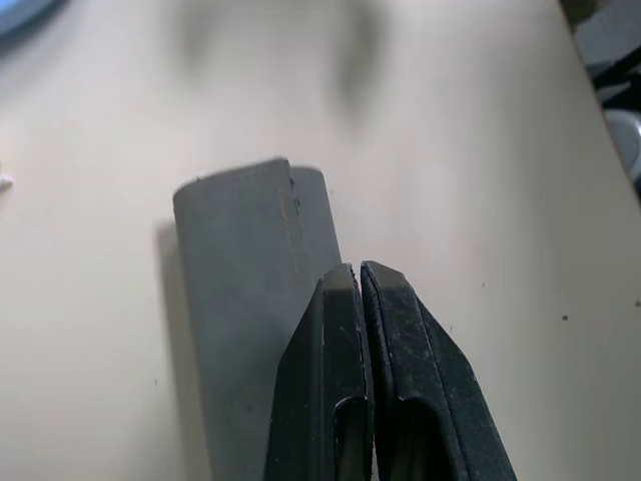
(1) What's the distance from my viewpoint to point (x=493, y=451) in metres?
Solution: 0.053 m.
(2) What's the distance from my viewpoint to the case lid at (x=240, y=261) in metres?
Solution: 0.139 m.
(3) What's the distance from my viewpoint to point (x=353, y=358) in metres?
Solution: 0.063 m.
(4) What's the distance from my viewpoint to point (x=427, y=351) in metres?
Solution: 0.065 m.
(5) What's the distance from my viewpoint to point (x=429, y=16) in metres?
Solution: 0.211 m.
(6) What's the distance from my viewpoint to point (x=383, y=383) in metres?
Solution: 0.062 m.
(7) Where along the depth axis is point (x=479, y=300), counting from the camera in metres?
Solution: 0.173 m.
